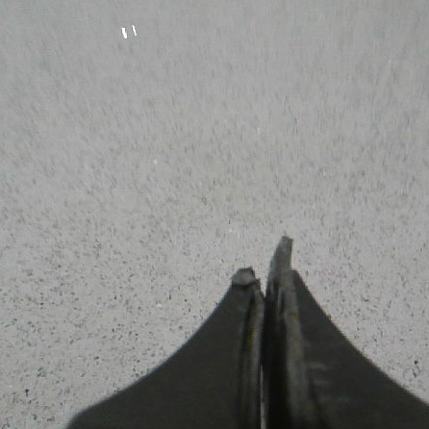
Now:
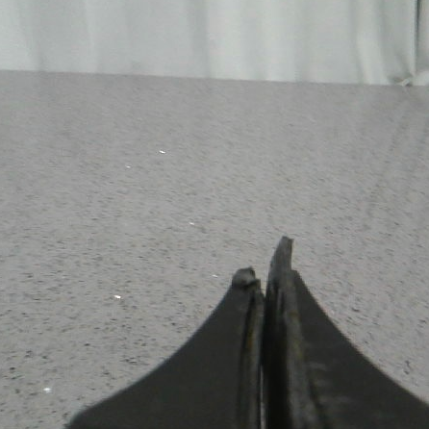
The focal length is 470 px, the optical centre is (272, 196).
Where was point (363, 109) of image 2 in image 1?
[379, 5]
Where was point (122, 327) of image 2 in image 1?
[129, 334]
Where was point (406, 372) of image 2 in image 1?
[414, 375]
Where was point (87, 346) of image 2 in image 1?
[96, 360]
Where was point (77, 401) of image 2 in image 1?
hidden
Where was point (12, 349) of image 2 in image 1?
[24, 368]
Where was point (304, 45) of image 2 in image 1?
out of view
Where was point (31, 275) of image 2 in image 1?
[31, 273]
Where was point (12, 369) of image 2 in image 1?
[25, 390]
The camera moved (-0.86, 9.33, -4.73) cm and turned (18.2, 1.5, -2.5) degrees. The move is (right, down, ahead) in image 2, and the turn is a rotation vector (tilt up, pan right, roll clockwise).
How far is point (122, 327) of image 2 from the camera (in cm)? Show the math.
Same point in image 1: (129, 334)
Lens distortion: small
Without the rotation = (129, 334) rotated by (-18.2, -1.5, 2.5) degrees = (80, 514)
Parallax in y = 514 - 327 = 187 px
Pixels from centre = 514 - 196 = 318 px
Depth = (focal length * move down - pixels from centre * move ahead) / parallax = (470 * 9.33 - 318 * (-4.73)) / 187 = (4385.1 - (-1504.14)) / 187 = 5889.24 / 187 = 31.5 cm
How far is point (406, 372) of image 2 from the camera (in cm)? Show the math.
Same point in image 1: (414, 375)
Lens distortion: small
Without the rotation = (414, 375) rotated by (-18.2, -1.5, 2.5) degrees = (415, 582)
Parallax in y = 582 - 372 = 210 px
Pixels from centre = 582 - 196 = 386 px
Depth = (focal length * move down - pixels from centre * move ahead) / parallax = (470 * 9.33 - 386 * (-4.73)) / 210 = (4385.1 - (-1825.78)) / 210 = 6210.88 / 210 = 29.6 cm
